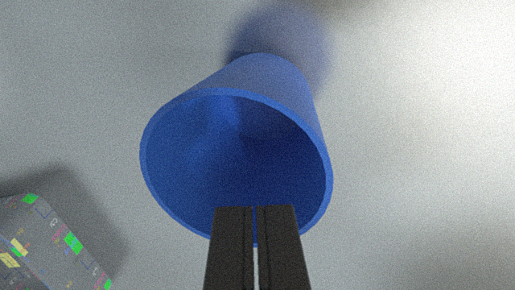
From the end effector fingertips to the cup it is 12.0 cm.
For the jaws to reach the tray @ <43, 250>, they need to travel 17.7 cm to the left, 13.4 cm down and 15.6 cm forward.
For the fingers to line up with point <41, 114>, the hand should shift 15.3 cm to the left.
Centering the claw on point <272, 56> means moving it 1.2 cm to the right and 3.4 cm up.
The horizontal offset in the image from the tool tip to point <5, 89> is 17.5 cm to the left.
The along-axis distance from the fingertips to point <272, 56> works out to 11.3 cm.
